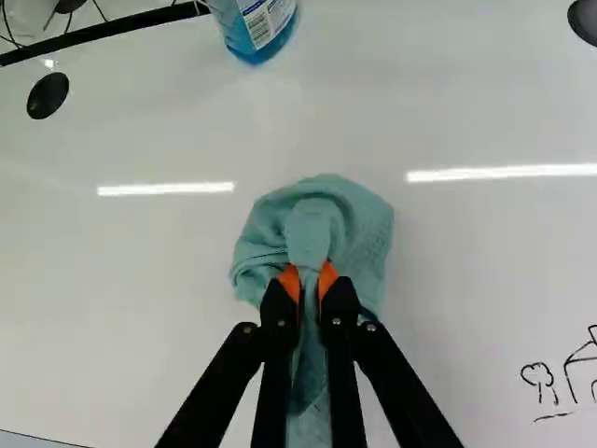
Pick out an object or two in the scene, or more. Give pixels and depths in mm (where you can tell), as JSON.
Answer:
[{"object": "green towel", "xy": [360, 221]}, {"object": "ink drawing", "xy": [573, 374]}, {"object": "white table", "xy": [159, 290], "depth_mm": 274}]

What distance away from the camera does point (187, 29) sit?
1.109ft

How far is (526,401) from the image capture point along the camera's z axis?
208mm

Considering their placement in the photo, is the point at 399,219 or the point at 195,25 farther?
the point at 195,25

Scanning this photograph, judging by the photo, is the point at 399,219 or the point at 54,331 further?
the point at 54,331

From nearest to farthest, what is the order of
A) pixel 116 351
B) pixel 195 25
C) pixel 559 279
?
pixel 559 279, pixel 116 351, pixel 195 25

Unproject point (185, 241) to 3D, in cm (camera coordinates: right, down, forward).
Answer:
(-15.4, 1.2, 28.1)

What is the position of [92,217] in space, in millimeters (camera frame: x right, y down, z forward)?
(-296, -21, 303)

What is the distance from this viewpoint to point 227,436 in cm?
23.5

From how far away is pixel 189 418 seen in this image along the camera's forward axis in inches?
3.24

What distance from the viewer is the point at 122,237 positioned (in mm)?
293

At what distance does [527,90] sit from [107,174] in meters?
0.561

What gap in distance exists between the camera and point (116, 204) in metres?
0.302

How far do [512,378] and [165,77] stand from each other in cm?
57.2

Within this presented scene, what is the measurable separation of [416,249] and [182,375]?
0.989 ft

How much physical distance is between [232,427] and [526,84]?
1.723 ft

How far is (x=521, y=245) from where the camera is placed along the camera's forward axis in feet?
0.764

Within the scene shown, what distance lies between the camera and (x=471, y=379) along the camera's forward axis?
0.218 m
